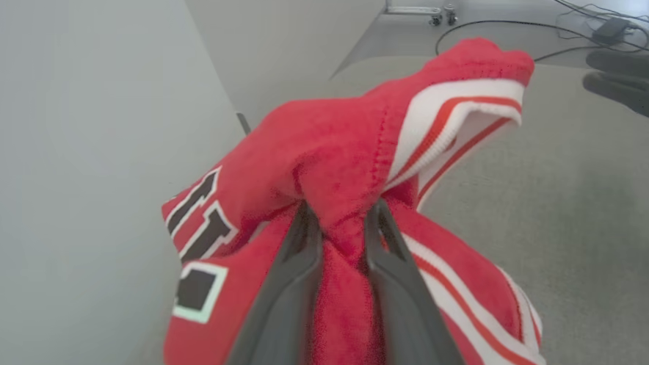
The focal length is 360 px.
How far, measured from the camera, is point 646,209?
291 millimetres

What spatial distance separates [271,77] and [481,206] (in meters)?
0.382

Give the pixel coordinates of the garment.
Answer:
[336,164]

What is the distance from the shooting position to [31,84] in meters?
0.286

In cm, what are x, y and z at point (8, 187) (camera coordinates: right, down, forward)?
(-24.6, 0.4, 29.0)

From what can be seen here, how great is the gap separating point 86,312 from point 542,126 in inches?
19.75

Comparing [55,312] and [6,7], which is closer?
[6,7]

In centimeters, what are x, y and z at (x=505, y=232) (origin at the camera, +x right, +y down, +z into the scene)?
(15.0, 4.2, 29.3)

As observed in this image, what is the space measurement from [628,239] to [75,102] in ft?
1.572

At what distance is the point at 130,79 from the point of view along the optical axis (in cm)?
35.6

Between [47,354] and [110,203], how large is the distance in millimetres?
143

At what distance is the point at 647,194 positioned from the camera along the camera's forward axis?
300 millimetres

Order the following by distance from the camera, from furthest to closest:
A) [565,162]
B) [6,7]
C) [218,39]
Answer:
[218,39], [565,162], [6,7]

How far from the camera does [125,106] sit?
1.178 ft

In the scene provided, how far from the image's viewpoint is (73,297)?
1.174 feet

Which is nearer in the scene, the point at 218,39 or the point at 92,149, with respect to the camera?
the point at 92,149

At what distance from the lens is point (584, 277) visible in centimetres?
26.2

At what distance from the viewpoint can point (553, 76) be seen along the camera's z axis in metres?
0.418
